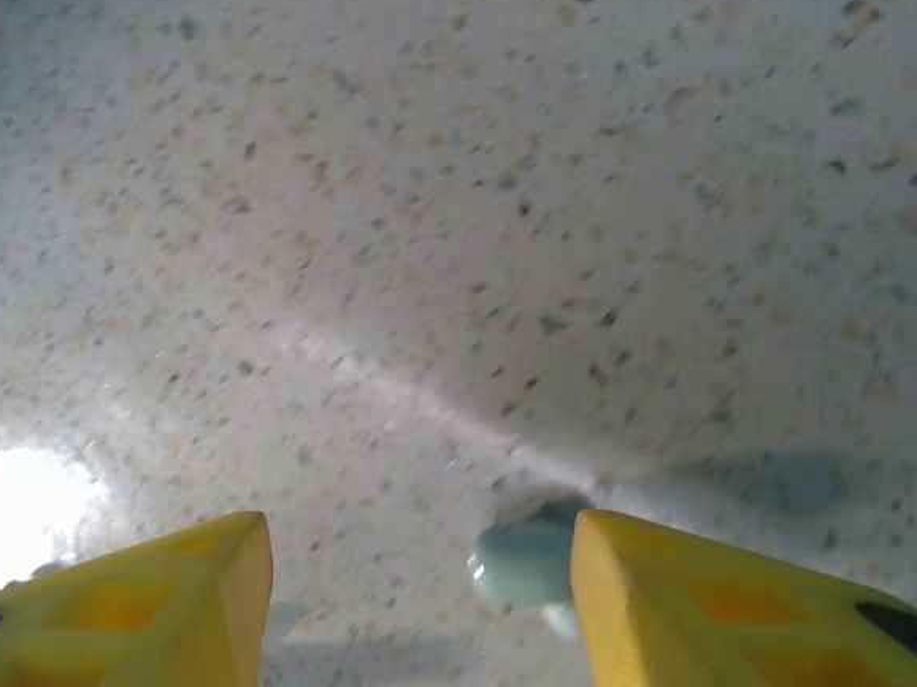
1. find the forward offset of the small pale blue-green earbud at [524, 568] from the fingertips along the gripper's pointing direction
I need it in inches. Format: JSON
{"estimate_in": 0.8}
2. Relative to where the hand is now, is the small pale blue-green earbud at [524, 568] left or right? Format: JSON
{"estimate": "right"}
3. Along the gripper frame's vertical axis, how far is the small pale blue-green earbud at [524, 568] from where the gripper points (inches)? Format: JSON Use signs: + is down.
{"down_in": 1.1}
